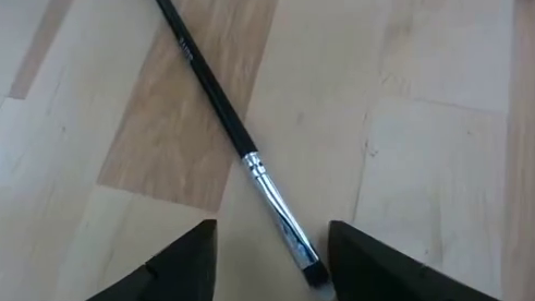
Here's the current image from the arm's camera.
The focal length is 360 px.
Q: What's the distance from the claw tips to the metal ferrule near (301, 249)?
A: 10 millimetres.
